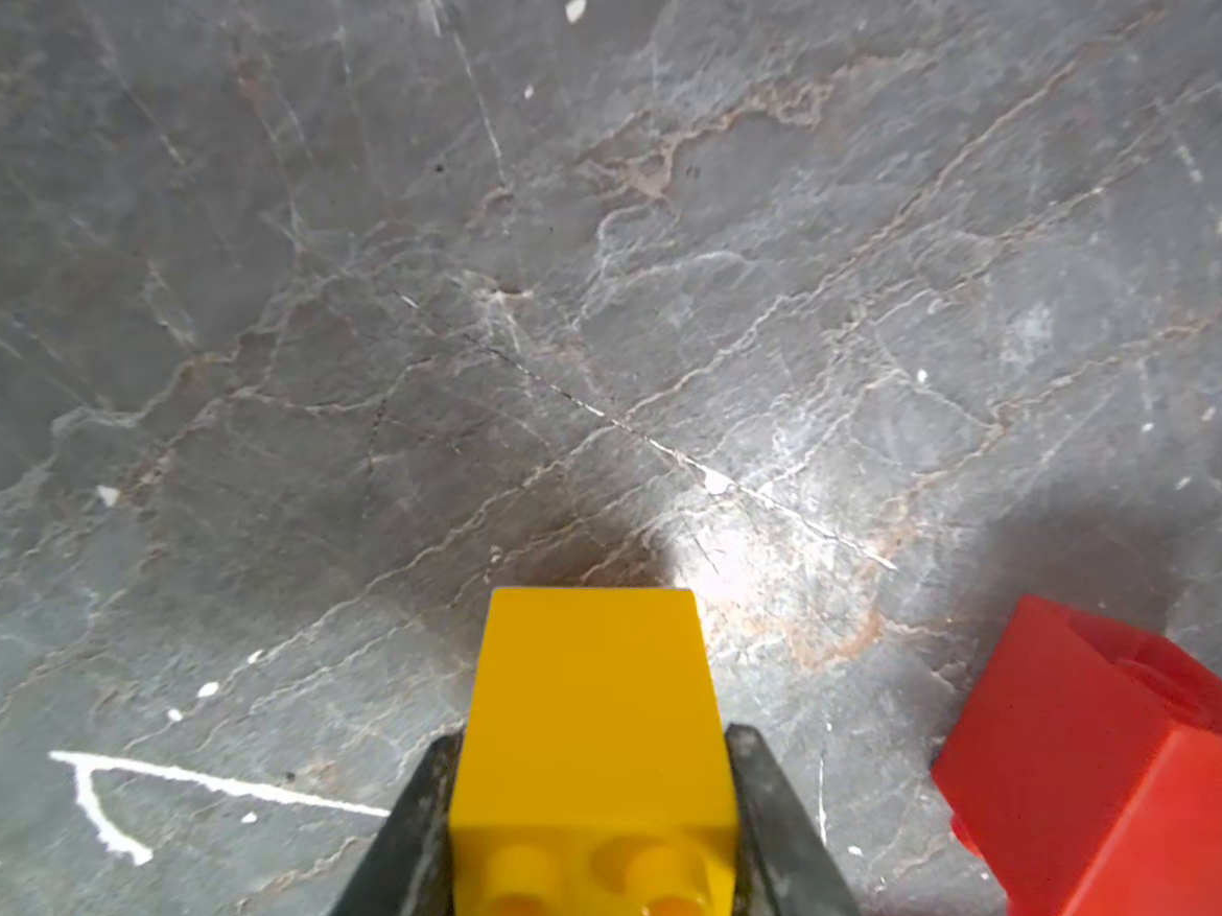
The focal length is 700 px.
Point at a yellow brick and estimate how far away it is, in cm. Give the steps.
Pixel: (592, 803)
Edge pixels: (450, 812), (736, 812)
Span in pixels = 736 - 450 = 286 px
Actual span: about 2.9 cm
Distance from the camera = focal length * actual span / span in pixels = 700 * 2.9 / 286 = 7.1 cm
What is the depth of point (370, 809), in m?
0.125
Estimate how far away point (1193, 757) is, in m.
0.089
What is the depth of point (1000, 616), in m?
0.127
